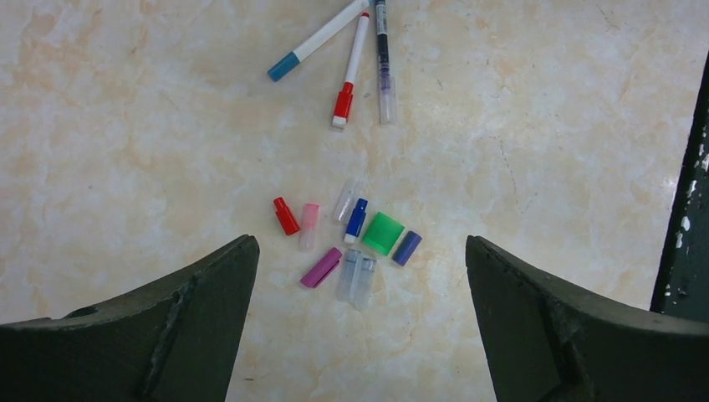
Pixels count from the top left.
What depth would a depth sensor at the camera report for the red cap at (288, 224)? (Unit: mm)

313

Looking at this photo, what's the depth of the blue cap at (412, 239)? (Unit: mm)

312

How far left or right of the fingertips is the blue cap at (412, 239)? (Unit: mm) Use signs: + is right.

+45

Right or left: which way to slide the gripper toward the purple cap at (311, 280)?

left

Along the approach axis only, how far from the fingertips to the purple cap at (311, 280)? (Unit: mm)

66

